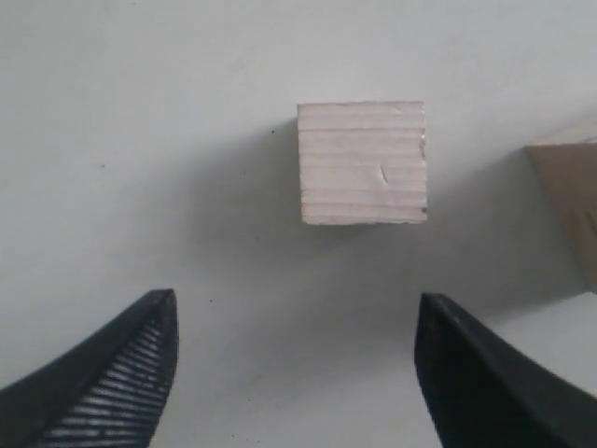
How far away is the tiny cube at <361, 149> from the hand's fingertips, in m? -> Approx. 0.084 m.
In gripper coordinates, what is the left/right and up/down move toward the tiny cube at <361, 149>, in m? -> Right: 0.024 m; up: 0.028 m.
